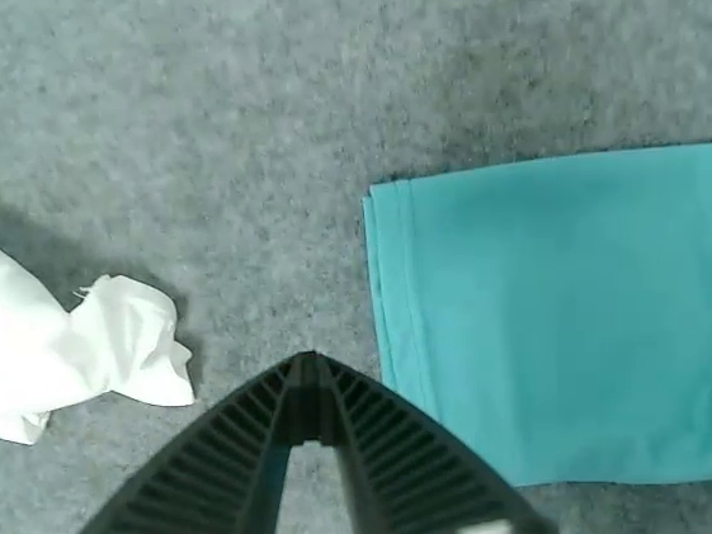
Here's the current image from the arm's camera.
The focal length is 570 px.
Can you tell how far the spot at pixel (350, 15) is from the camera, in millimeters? 293
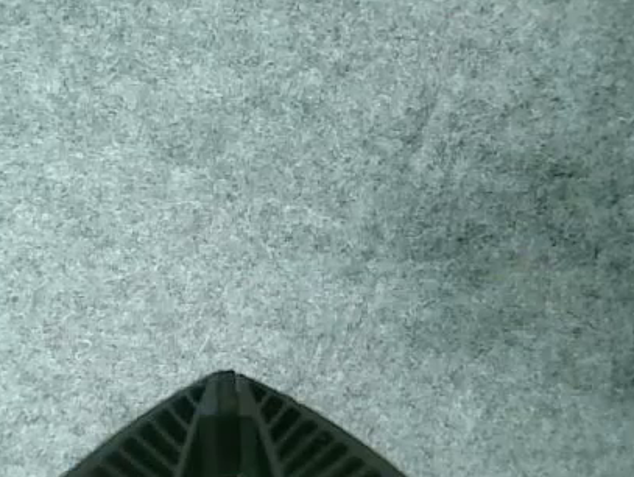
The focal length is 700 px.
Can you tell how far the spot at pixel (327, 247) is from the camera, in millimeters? 213
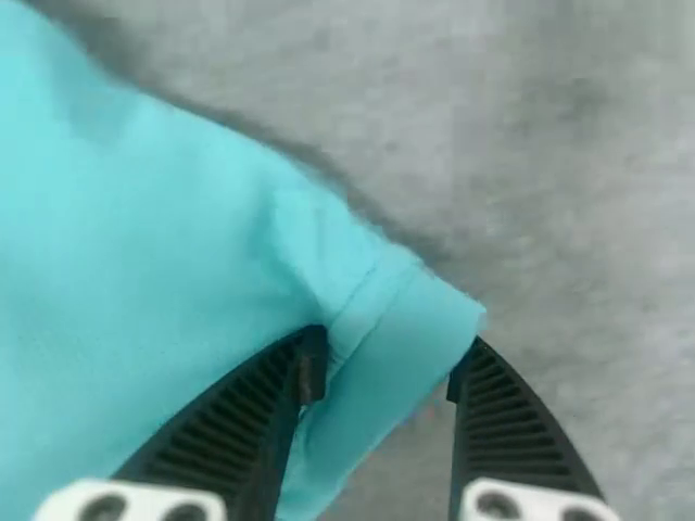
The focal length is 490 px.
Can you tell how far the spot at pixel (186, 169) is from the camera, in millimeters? 113
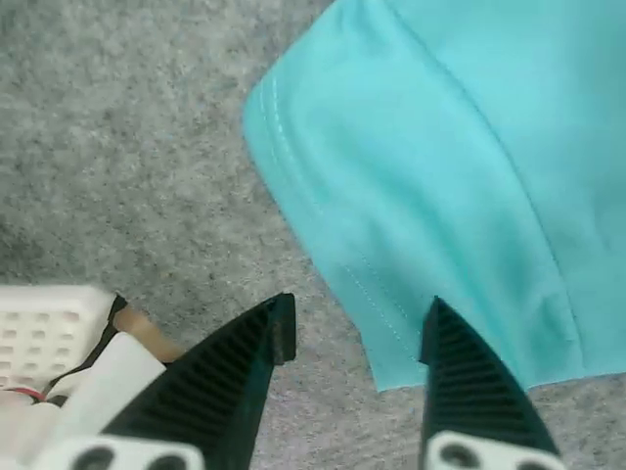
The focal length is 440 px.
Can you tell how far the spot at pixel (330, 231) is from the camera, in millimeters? 144
